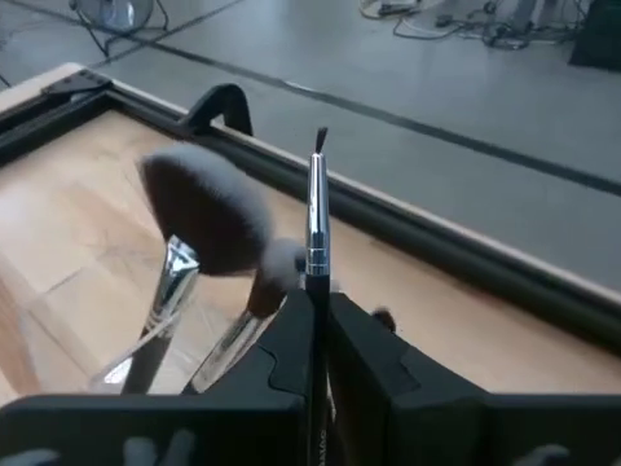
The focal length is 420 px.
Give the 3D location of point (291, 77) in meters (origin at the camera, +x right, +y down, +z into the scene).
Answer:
(-0.106, -0.851, 2.304)

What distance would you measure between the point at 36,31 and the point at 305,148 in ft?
8.429

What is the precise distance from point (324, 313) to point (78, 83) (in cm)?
48.7

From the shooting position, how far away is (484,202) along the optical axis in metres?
1.533

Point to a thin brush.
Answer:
(315, 221)

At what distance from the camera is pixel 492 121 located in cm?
188.5

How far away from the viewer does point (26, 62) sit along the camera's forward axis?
2.582 m

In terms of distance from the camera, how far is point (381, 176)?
1.673 meters

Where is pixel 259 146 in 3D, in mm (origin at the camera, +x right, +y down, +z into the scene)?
(-45, -74, 362)

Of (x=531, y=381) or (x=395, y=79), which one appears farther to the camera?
(x=395, y=79)

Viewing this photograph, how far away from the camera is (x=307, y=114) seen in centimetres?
202.3

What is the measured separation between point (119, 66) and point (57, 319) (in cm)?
271.1

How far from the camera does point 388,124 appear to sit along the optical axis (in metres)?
1.921

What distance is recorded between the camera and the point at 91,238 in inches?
12.38

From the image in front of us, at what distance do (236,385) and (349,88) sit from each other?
2.254 meters

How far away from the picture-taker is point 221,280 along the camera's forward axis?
0.280 meters

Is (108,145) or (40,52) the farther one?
(40,52)

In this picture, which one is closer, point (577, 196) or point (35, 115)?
point (35, 115)
